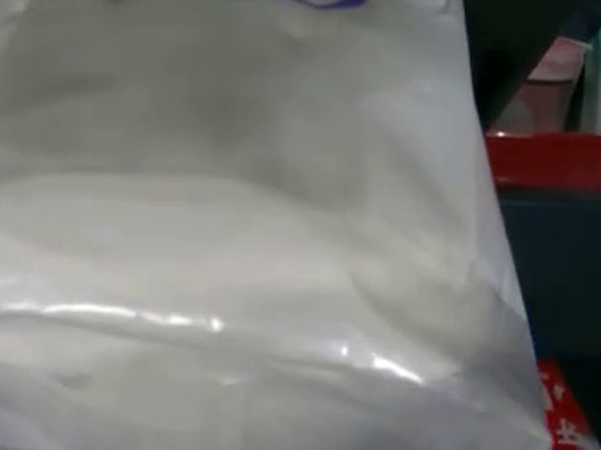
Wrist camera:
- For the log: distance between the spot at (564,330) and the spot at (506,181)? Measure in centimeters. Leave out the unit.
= 13.4
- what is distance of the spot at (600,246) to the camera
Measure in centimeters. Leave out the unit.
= 38.3
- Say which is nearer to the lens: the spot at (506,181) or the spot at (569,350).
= spot at (506,181)
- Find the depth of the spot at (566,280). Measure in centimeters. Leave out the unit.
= 40.0
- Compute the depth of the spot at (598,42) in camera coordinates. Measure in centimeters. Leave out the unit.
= 70.6
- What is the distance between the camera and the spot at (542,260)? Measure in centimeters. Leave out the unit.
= 39.2
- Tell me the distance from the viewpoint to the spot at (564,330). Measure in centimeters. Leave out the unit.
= 42.8
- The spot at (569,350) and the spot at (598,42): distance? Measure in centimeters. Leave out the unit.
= 43.4
